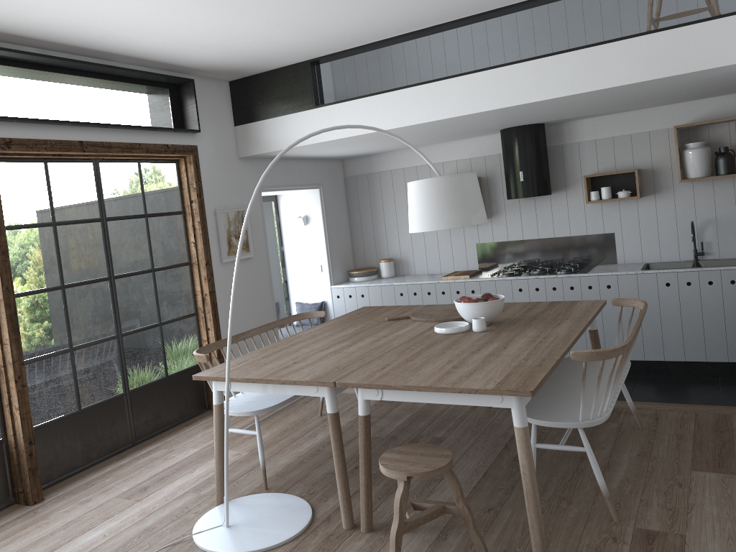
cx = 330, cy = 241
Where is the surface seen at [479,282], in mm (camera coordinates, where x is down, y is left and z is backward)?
(394, -1432, -6123)

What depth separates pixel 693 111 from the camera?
5568 mm

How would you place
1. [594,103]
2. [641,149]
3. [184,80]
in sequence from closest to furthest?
[594,103] < [184,80] < [641,149]

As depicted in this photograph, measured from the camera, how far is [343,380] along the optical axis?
10.0 feet

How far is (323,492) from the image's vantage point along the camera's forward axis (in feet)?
11.7

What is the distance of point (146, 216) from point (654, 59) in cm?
375

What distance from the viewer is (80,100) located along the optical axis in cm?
454

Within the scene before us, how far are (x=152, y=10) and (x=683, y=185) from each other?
4690mm

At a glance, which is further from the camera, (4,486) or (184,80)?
(184,80)

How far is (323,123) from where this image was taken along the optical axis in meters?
5.30

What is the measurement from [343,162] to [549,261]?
2.57m

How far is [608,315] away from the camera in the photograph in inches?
219

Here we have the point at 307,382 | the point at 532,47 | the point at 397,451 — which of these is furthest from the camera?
the point at 532,47

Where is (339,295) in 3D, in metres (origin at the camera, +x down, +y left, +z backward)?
(0.59, -0.09, -6.95)

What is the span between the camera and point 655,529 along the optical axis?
2.81 meters

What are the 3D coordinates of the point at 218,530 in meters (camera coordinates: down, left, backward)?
(1.48, 0.57, -3.24)

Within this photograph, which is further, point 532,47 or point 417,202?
point 532,47

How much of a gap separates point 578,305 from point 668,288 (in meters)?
1.60

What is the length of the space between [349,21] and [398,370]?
2.50m

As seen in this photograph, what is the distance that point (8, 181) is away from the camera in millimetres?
4056

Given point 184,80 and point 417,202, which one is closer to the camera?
point 417,202

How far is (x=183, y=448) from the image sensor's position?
4.57 m

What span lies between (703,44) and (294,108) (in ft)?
9.91
